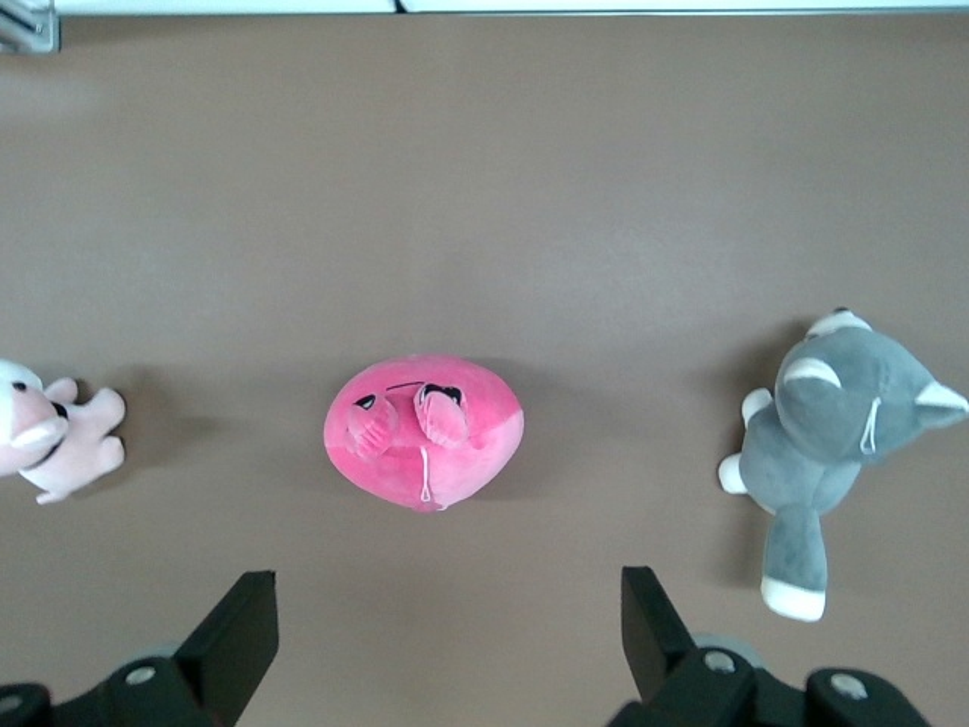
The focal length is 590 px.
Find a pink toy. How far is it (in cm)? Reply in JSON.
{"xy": [421, 430], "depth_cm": 48.4}
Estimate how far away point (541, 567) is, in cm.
64.9
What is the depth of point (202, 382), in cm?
66.6
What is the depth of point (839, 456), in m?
0.491
